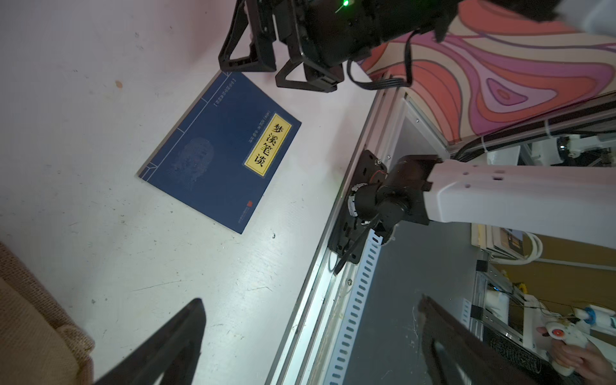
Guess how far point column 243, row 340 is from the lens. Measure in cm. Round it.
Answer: 28
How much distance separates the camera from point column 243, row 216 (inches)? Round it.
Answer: 12
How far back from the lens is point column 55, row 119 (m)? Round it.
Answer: 0.21
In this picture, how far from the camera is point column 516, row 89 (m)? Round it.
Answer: 0.43
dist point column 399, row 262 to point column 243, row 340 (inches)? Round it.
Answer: 13
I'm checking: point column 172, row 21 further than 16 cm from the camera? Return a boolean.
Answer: True
